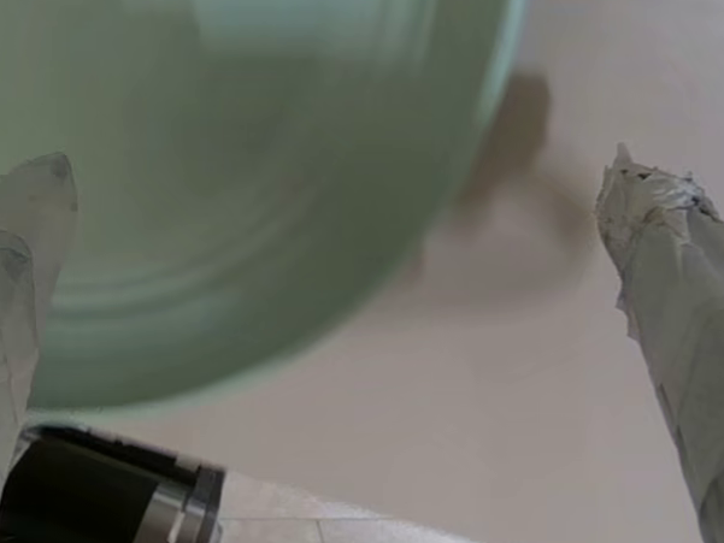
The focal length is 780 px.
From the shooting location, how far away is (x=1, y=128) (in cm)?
18.4

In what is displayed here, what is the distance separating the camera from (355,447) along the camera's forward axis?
7.32 inches

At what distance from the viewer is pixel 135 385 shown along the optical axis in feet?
0.632

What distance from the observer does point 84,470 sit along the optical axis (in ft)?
1.591

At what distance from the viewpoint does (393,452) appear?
18.6 cm

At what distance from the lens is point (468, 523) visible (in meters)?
0.191

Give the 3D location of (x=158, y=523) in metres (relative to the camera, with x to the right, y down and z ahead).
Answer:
(-0.125, 0.154, 0.476)

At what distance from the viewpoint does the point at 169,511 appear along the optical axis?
48.4 centimetres

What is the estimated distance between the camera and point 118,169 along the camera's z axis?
0.180m

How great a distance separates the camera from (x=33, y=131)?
0.185m
